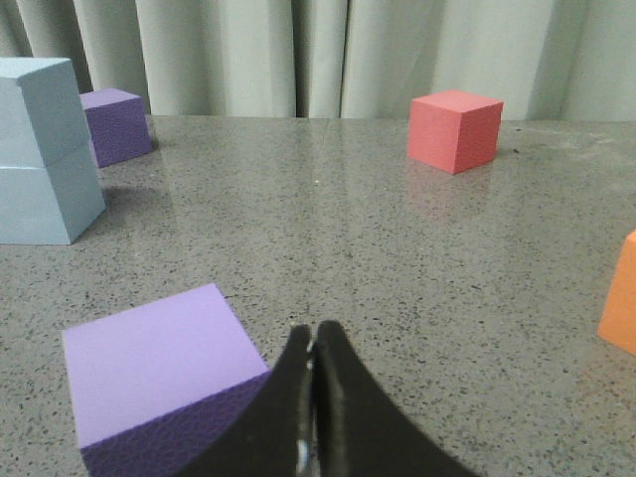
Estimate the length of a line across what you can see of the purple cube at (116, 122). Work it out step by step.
Actual size ~ 7.8 cm
Edge pixels: (109, 89), (125, 159)
Apparent size = sqrt((125 - 109)**2 + (159 - 89)**2) = 72 px
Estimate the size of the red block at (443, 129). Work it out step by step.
Actual size ~ 8.3 cm
Edge pixels: (410, 124), (496, 138)
Apparent size = sqrt((496 - 410)**2 + (138 - 124)**2) = 87 px
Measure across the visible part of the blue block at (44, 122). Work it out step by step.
Actual size ~ 7.5 cm
Edge pixels: (44, 59), (44, 166)
Apparent size = 166 - 59 = 107 px
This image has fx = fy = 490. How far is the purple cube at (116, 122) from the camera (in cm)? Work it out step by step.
Depth = focal length * actual size / apparent size = 490 * 7.8 / 72 = 53.1 cm
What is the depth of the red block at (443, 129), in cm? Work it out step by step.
Depth = focal length * actual size / apparent size = 490 * 8.3 / 87 = 46.7 cm
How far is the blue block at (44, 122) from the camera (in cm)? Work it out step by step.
Depth = focal length * actual size / apparent size = 490 * 7.5 / 107 = 34.3 cm
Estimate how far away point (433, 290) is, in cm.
30.3
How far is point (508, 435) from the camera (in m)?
0.21
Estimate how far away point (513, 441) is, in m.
0.21
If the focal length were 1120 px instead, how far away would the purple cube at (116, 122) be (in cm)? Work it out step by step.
Depth = focal length * actual size / apparent size = 1120 * 7.8 / 72 = 121.3 cm
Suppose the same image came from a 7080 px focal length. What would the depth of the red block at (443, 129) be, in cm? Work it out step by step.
Depth = focal length * actual size / apparent size = 7080 * 8.3 / 87 = 675.4 cm
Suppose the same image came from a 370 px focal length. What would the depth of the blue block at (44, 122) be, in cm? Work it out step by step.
Depth = focal length * actual size / apparent size = 370 * 7.5 / 107 = 25.9 cm
